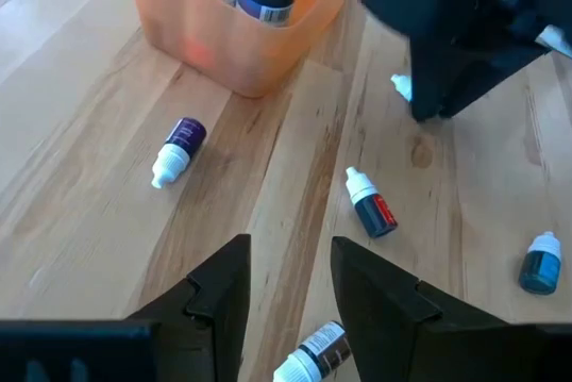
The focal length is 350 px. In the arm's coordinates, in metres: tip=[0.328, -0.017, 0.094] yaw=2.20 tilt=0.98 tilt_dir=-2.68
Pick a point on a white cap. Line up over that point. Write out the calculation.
White cap: at (172, 162)
Going straight down, the gripper lands at: (246, 325)
Offset right in the picture ~ -0.050 m
Offset up in the picture ~ 0.083 m
Picture right, in the arm's axes = (cos(yaw), sin(yaw)) = (cos(2.20), sin(2.20)) = (-0.589, 0.808)
Picture up, in the arm's axes = (-sin(yaw), cos(yaw)) = (-0.808, -0.589)
Move = offset right * picture right + offset up * picture up = -0.050 * (-0.589, 0.808) + 0.083 * (-0.808, -0.589) = (-0.038, -0.089) m
New position = tip + move = (0.328, -0.017) + (-0.038, -0.089) = (0.290, -0.106) m
Length of the move = sqrt((-0.038)**2 + (-0.089)**2) = 0.097 m
Lined up already (within 0.02 m)? 0.097 >= 0.02, so no
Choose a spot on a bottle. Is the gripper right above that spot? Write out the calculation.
Bottle: at (182, 144)
Going straight down, the gripper lands at: (246, 325)
Offset right in the picture ~ -0.047 m
Offset up in the picture ~ 0.096 m
Picture right, in the arm's axes = (cos(yaw), sin(yaw)) = (cos(2.20), sin(2.20)) = (-0.589, 0.808)
Picture up, in the arm's axes = (-sin(yaw), cos(yaw)) = (-0.808, -0.589)
Move = offset right * picture right + offset up * picture up = -0.047 * (-0.589, 0.808) + 0.096 * (-0.808, -0.589) = (-0.050, -0.095) m
New position = tip + move = (0.328, -0.017) + (-0.050, -0.095) = (0.278, -0.112) m
Length of the move = sqrt((-0.050)**2 + (-0.095)**2) = 0.107 m
Lined up (within 0.02 m)? 0.107 >= 0.02, so no
